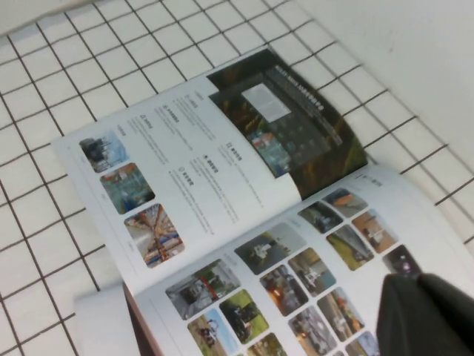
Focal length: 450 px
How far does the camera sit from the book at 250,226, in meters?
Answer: About 0.467 meters
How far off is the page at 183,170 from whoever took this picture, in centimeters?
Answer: About 48.8 centimeters
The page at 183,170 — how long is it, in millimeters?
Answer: About 297 millimeters
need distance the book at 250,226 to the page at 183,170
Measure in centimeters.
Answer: About 9.6 centimeters
